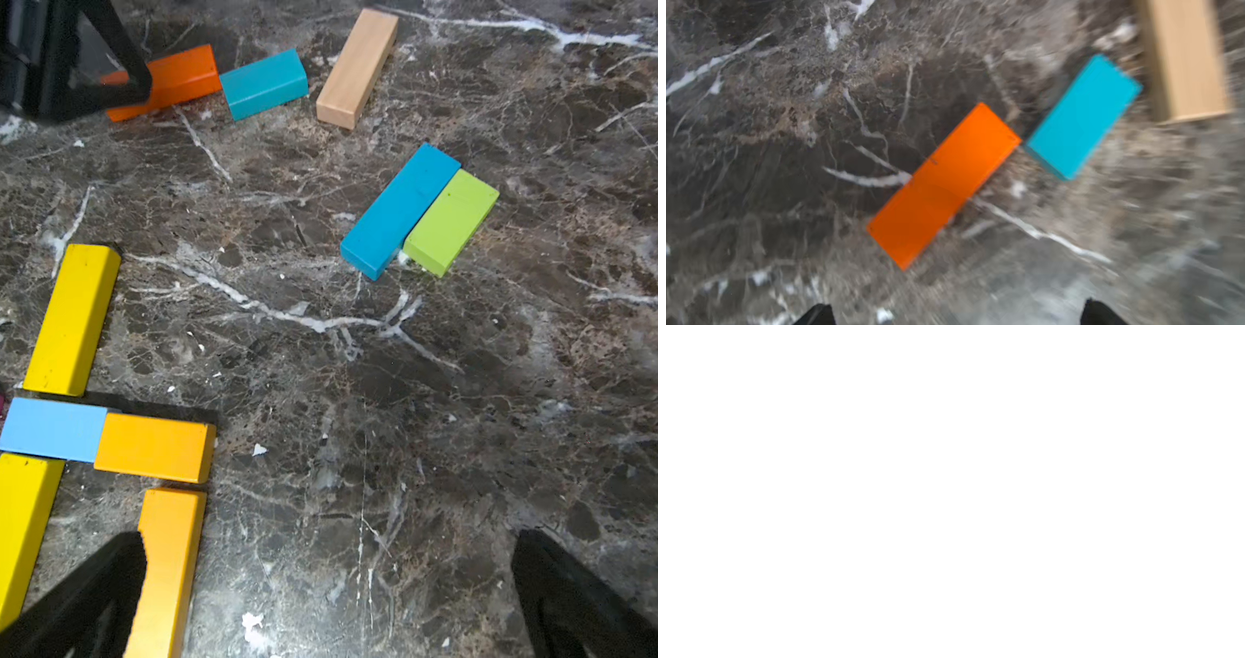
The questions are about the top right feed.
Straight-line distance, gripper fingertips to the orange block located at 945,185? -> It measures 6.1 centimetres.
